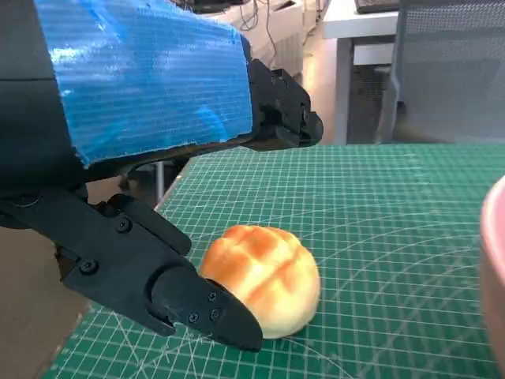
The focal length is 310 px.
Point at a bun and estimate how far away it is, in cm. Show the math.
Pixel: (263, 279)
Edges: (224, 231), (311, 318)
Apparent span = √((311 - 224)² + (318 - 231)²) = 123 px
Actual span ≈ 7.6 cm
Depth = focal length · actual span / apparent span = 310 · 7.6 / 123 = 19.2 cm
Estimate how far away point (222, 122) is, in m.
0.081
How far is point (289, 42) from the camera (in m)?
2.621
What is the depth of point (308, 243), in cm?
25.1
